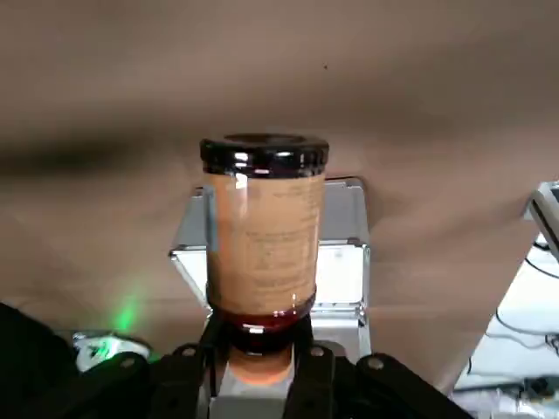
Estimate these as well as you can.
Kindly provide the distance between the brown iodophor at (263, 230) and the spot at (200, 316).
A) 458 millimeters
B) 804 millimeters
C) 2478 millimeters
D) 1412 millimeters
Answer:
B) 804 millimeters
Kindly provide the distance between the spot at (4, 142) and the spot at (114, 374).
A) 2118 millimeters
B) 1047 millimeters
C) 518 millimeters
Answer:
C) 518 millimeters
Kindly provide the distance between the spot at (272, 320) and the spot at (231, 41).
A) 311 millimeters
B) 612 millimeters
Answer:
A) 311 millimeters
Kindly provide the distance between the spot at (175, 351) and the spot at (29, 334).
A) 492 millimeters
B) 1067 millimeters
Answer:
B) 1067 millimeters
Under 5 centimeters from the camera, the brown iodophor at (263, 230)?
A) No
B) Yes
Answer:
A) No
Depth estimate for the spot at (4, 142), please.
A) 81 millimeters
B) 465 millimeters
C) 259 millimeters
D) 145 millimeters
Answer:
B) 465 millimeters
